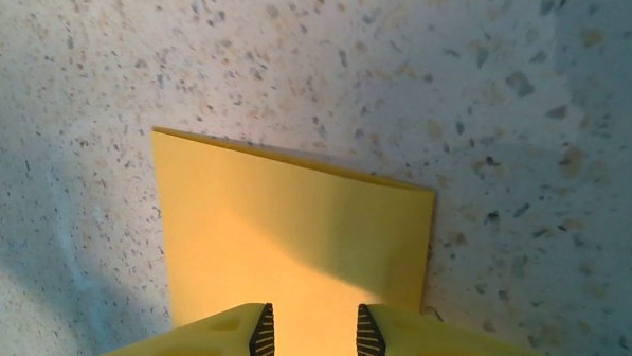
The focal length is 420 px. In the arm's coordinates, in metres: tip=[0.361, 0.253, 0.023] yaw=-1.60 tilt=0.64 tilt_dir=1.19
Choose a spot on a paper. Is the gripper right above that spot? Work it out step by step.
Paper: pixel (288, 230)
Spot straight below the gripper: (348, 294)
Error right in the picture ≈ -0.018 m
Error up in the picture ≈ 0.012 m
Picture right, in the arm's axes = (cos(yaw), sin(yaw)) = (cos(-1.60), sin(-1.60)) = (-0.029, -1.000)
Picture up, in the arm's axes = (-sin(yaw), cos(yaw)) = (1.000, -0.029)
Move = error right · picture right + error up · picture up = -0.018 · (-0.029, -1.000) + 0.012 · (1.000, -0.029) = (0.013, 0.018) m
Goal = tip + move = (0.361, 0.253) + (0.013, 0.018) = (0.374, 0.271) m
Length of the move = √(0.013² + 0.018²) = 0.022 m
Lined up (within 0.02 m)? 0.022 ≥ 0.02, so no
